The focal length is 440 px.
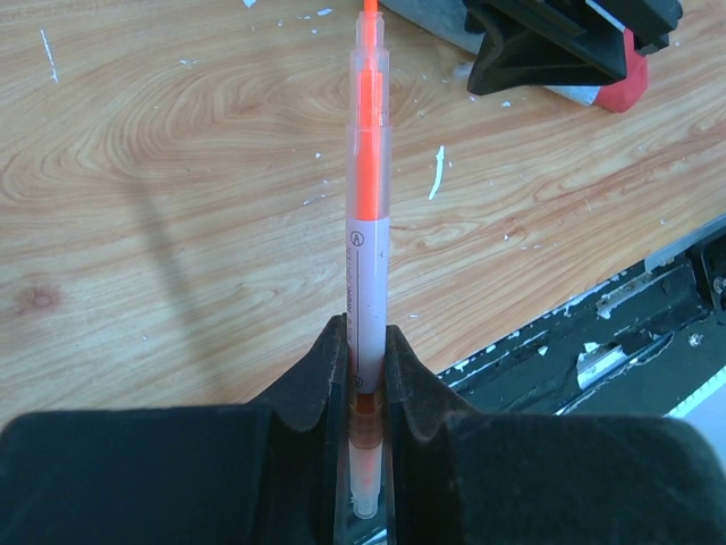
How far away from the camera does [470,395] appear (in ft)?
0.881

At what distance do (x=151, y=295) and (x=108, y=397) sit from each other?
0.159 feet

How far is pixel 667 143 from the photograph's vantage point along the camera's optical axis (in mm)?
344

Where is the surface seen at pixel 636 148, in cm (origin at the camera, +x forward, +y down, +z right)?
(33.0, -9.6, 20.1)

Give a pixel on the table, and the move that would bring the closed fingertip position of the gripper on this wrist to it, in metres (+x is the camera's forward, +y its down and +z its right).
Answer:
(170, 170), offset (0.057, -0.068, -0.093)

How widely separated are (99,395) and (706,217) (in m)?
0.442

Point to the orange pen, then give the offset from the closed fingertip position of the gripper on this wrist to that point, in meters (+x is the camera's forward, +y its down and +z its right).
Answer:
(365, 227), offset (-0.053, -0.029, 0.000)

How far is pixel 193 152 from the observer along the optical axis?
0.690 feet

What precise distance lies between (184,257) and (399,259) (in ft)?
0.371

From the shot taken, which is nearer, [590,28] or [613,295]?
[590,28]

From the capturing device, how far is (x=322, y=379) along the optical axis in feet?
0.313

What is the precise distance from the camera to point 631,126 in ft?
1.076

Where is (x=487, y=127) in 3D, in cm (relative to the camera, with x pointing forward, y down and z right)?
(27.7, -9.3, 7.3)

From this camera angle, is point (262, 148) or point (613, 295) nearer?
point (262, 148)

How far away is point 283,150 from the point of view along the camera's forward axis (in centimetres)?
22.7

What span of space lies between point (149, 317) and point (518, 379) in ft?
0.714

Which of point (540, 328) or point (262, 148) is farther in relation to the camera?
point (540, 328)

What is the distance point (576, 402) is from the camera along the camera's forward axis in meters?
0.299

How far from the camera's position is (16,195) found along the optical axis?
0.601 feet
